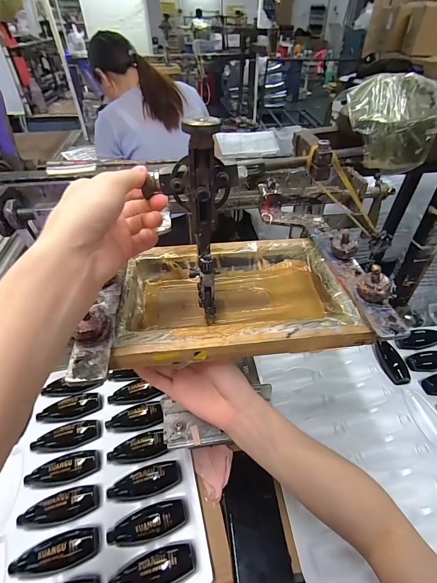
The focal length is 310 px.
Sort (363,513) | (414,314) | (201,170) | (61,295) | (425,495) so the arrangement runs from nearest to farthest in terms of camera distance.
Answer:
1. (61,295)
2. (201,170)
3. (363,513)
4. (425,495)
5. (414,314)

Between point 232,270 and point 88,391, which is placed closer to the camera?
point 232,270

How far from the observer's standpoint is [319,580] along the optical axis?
35.1 cm

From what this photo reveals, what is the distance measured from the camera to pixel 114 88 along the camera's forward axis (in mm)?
1222

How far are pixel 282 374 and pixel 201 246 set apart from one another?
37.0 centimetres

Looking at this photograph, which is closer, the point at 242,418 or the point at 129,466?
the point at 242,418

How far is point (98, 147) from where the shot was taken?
1.193m

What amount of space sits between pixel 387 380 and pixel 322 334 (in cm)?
38.7

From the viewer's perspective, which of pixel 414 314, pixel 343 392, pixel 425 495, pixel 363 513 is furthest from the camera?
pixel 414 314

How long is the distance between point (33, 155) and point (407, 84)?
2490mm

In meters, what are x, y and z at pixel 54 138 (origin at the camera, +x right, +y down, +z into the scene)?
(-1.143, -1.061, 2.222)

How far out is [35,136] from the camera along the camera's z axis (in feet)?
7.008

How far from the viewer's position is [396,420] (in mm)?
506

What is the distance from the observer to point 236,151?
5.590 feet

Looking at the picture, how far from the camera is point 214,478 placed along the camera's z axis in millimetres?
446

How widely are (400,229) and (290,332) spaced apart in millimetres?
1296

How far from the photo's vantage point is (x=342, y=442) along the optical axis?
0.478 m

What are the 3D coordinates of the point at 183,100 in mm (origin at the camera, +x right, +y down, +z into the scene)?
(-125, -693, 1149)

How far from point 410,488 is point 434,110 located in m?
0.486

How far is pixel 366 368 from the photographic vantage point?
588 millimetres

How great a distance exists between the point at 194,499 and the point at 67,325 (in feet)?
1.182

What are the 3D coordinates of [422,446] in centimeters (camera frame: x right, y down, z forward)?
(33.0, 25.2, 47.4)
